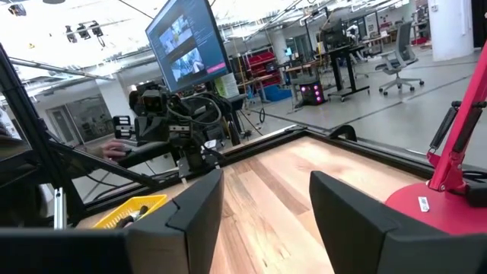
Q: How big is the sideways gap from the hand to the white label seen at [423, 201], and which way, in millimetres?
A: 230 mm to the right
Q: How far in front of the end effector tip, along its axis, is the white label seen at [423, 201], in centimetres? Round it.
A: 18 cm
